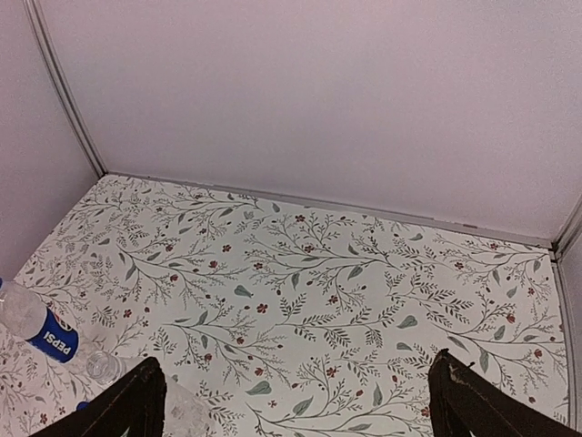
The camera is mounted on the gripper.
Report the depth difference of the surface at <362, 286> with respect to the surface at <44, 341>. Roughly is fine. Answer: 0.17 m.
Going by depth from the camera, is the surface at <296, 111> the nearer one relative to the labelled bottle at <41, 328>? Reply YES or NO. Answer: NO.
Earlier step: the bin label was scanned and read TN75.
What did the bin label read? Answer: The bin label read TN75.
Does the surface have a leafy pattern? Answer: Yes, it does.
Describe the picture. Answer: Clear plastic bottles lie at the left of a white surface patterned with leafy branches and small red flowers, with plain pale walls behind and dark gripper fingers at the bottom edge.
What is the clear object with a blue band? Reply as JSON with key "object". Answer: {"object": "plastic bottle"}
